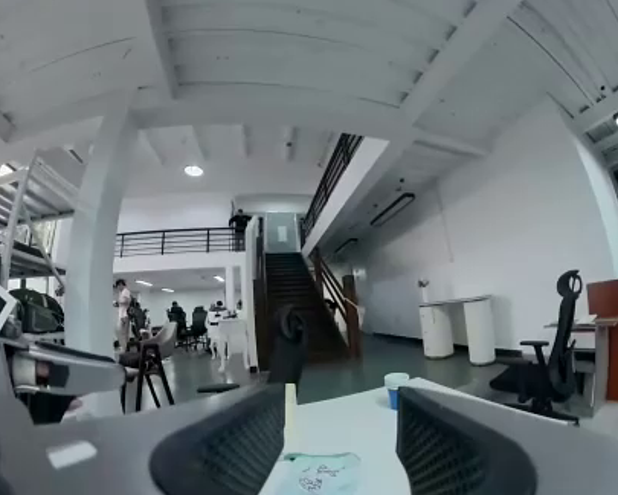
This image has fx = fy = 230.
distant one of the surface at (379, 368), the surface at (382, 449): The surface at (379, 368).
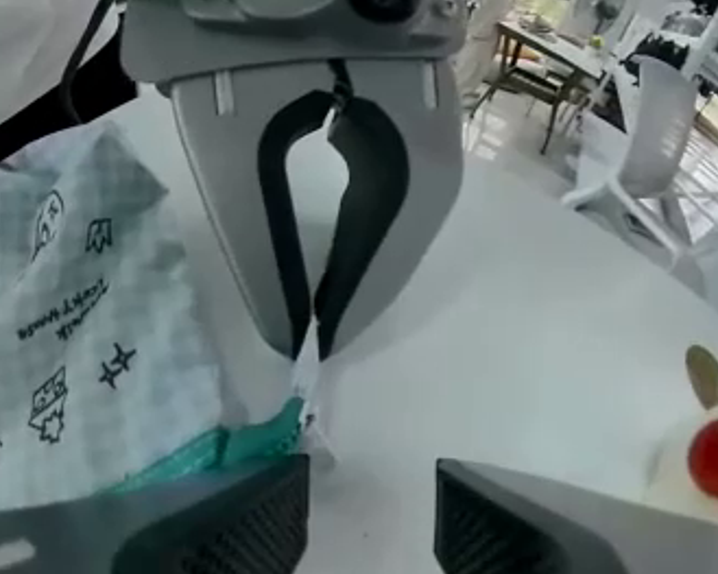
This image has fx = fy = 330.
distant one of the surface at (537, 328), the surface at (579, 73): The surface at (579, 73).
